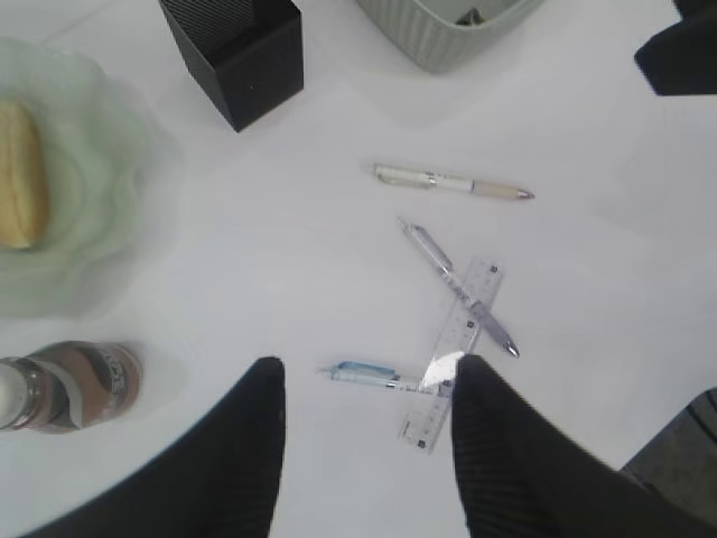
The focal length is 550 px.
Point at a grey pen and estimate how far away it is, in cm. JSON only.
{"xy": [417, 234], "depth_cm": 44.9}
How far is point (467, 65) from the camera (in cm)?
49.0
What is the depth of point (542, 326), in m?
0.448
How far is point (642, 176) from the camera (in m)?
0.481
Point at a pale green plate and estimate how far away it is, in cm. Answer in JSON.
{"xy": [95, 139], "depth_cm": 43.8}
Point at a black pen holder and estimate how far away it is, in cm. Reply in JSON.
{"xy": [252, 61], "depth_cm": 37.6}
